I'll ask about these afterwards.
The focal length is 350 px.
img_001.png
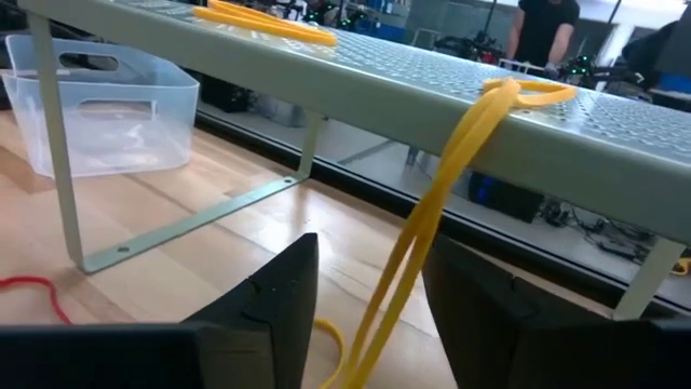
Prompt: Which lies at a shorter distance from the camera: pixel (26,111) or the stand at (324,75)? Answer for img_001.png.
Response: The stand at (324,75).

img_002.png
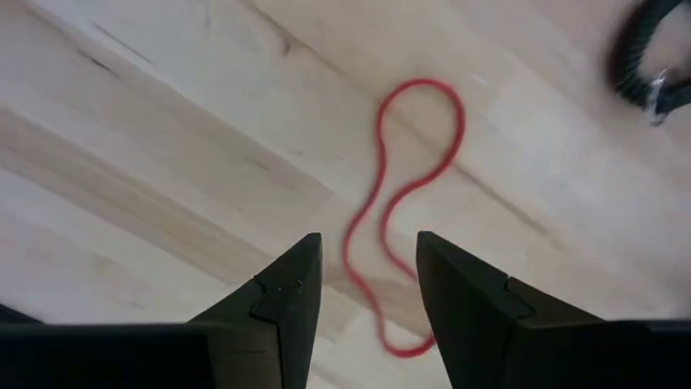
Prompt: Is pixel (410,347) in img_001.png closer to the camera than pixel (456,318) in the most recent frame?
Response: No.

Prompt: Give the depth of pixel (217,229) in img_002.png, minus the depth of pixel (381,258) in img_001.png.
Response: -11.2 centimetres.

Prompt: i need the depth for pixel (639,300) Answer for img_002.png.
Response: 19.4 centimetres.

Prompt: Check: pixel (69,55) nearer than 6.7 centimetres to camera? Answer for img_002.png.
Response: No.

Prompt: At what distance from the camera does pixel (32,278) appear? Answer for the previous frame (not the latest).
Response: 19.7 centimetres.

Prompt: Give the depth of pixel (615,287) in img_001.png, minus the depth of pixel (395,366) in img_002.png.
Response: 7.5 centimetres.

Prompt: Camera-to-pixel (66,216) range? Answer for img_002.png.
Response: 16.9 centimetres.

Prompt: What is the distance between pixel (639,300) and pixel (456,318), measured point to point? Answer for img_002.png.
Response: 18.2 centimetres.

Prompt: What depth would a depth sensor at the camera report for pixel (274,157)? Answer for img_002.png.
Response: 16.3 centimetres.

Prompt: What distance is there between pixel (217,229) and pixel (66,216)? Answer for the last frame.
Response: 7.3 centimetres.

